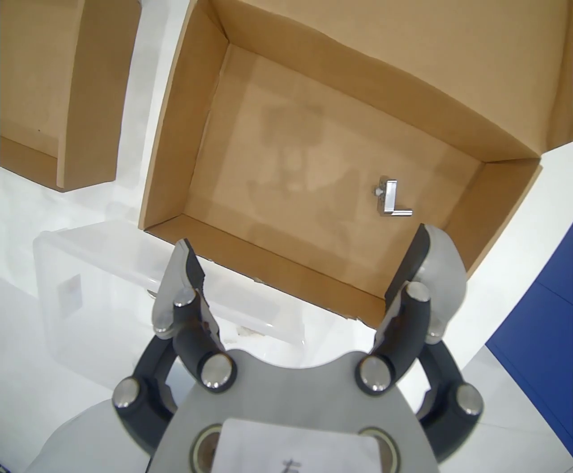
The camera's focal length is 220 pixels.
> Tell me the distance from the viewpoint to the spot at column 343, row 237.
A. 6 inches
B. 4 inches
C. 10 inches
C.
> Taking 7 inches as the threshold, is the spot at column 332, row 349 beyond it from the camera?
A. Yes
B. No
A.
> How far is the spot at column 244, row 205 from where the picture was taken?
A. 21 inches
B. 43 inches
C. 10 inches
C.
